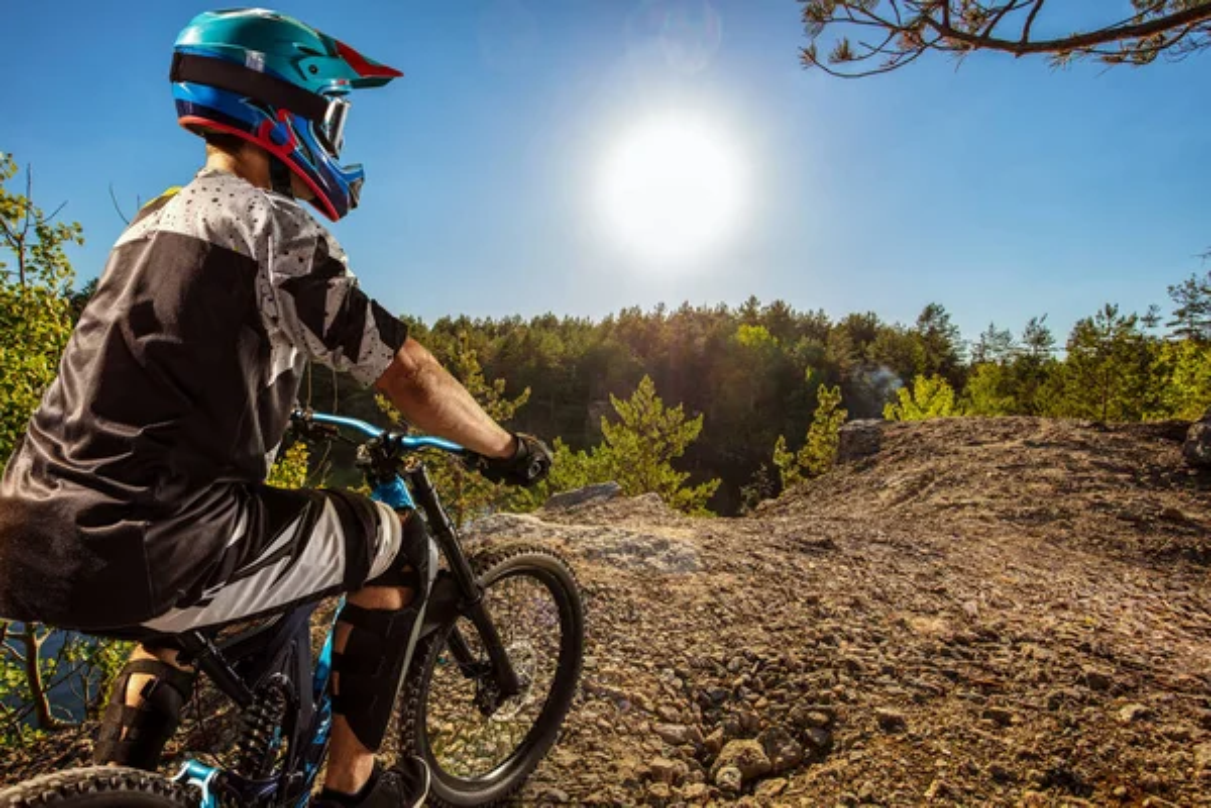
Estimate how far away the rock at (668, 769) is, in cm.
312.1
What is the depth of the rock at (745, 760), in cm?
316.2
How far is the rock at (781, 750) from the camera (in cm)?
323.4
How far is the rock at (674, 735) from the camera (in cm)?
339.6
